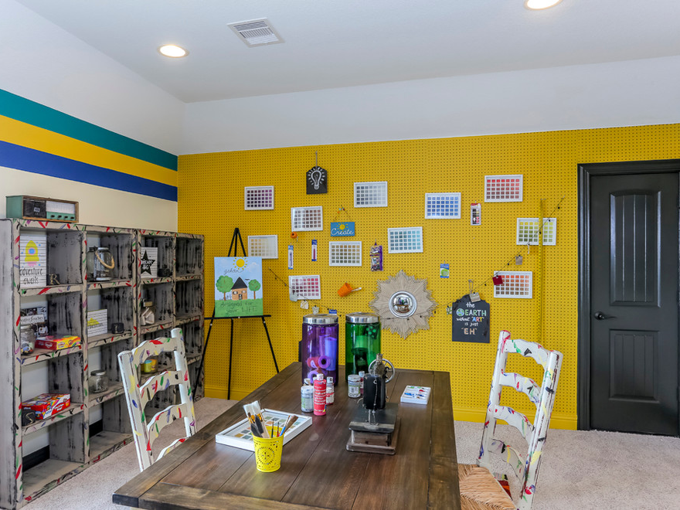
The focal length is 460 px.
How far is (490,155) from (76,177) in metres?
3.31

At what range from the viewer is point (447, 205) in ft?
13.3

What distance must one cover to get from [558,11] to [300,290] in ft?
9.53

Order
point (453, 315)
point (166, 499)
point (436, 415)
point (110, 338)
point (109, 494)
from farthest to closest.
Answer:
point (453, 315), point (110, 338), point (109, 494), point (436, 415), point (166, 499)

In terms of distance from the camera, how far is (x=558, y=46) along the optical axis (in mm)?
3144

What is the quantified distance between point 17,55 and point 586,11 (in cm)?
331

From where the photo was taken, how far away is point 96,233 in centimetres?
336

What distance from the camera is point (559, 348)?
3.92 m

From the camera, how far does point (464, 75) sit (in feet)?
12.0

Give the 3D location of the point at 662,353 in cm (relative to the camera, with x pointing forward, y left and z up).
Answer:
(376, -260, -79)

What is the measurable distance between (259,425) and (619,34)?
126 inches

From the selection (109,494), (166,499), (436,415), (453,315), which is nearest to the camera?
(166,499)

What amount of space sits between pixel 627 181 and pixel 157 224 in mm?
4126

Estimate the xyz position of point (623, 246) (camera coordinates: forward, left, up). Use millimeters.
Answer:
(3836, -2339, 67)

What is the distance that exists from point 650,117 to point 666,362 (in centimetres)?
196

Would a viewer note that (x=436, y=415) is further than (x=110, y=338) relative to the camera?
No

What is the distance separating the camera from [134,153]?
3.95 metres

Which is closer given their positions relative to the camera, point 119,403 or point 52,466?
point 52,466

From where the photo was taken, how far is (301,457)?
1497 millimetres

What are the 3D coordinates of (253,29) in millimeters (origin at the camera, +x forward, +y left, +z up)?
(2838, 536, 1400)

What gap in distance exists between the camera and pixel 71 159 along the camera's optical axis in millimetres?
3267

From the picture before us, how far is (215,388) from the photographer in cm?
455
